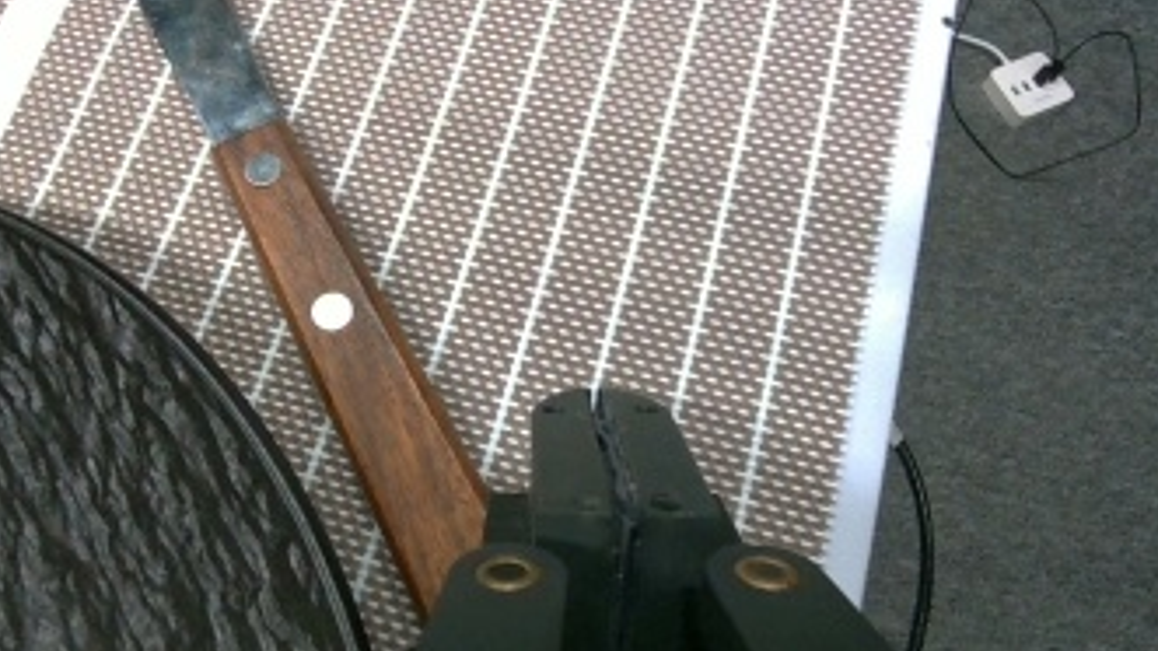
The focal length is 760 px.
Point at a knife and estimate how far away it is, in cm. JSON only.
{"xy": [344, 362], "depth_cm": 11.1}
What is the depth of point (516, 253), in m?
0.124
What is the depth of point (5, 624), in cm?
10.0
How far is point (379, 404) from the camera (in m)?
0.110
